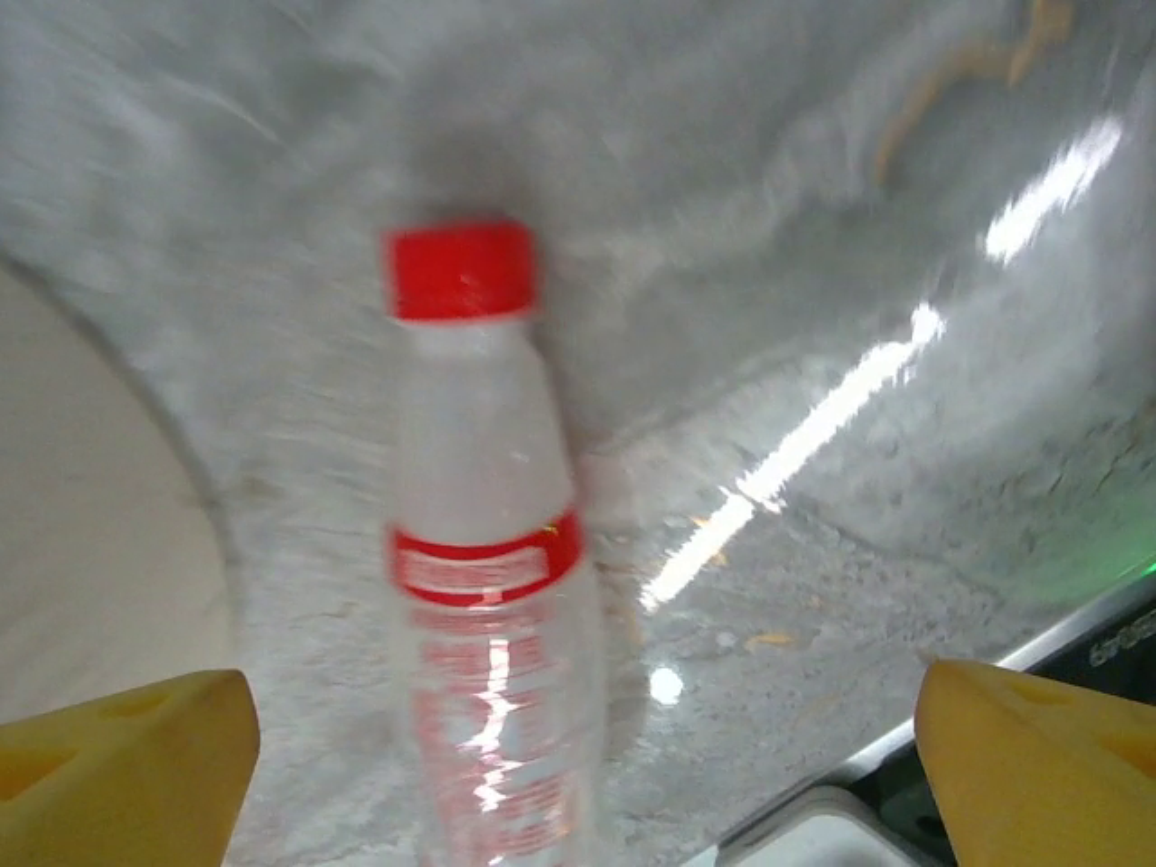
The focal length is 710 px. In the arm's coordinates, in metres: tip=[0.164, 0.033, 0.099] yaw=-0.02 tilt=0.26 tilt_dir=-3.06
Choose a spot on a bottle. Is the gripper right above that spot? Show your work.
Bottle: at (483, 598)
Going straight down, the gripper lands at: (677, 425)
Gap right in the image: about -0.034 m
Gap up in the image: about -0.022 m
Image right, in the arm's axes = (cos(yaw), sin(yaw)) = (cos(-0.02), sin(-0.02)) = (1.000, -0.020)
Image up, in the arm's axes = (-sin(yaw), cos(yaw)) = (0.020, 1.000)
Move = gap right * image right + gap up * image up = -0.034 * (1.000, -0.020) + (-0.022) * (0.020, 1.000) = (-0.034, -0.021) m
Goal = tip + move = (0.164, 0.033) + (-0.034, -0.021) = (0.130, 0.012) m
Distance to move = sqrt((-0.034)^2 + (-0.021)^2) = 0.040 m
Lined up (within 0.02 m)? 0.040 >= 0.02, so no
